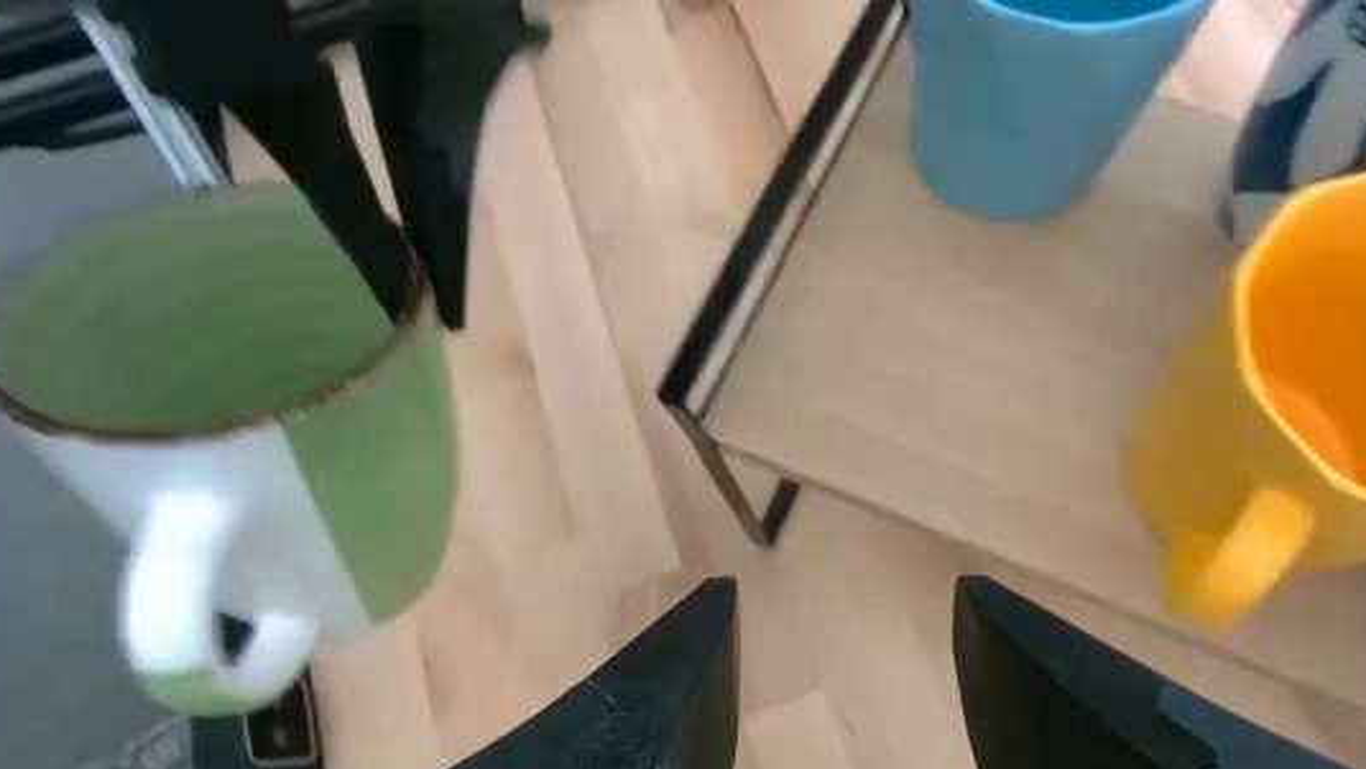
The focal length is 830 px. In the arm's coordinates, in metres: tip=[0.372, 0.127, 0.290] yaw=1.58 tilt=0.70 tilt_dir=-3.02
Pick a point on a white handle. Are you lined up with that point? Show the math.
White handle: pixel (187, 576)
Going straight down, the gripper lands at: (857, 716)
Gap right in the picture ≈ -0.129 m
Gap up in the picture ≈ 0.013 m
Picture right, in the arm's axes = (cos(yaw), sin(yaw)) = (cos(1.58), sin(1.58)) = (-0.009, 1.000)
Picture up, in the arm's axes = (-sin(yaw), cos(yaw)) = (-1.000, -0.009)
Move = gap right * picture right + gap up * picture up = -0.129 * (-0.009, 1.000) + 0.013 * (-1.000, -0.009) = (-0.012, -0.129) m
Target = tip + move = (0.372, 0.127) + (-0.012, -0.129) = (0.360, -0.002) m
Distance to move = sqrt((-0.012)^2 + (-0.129)^2) = 0.130 m
Lined up (within 0.02 m)? 0.130 >= 0.02, so no
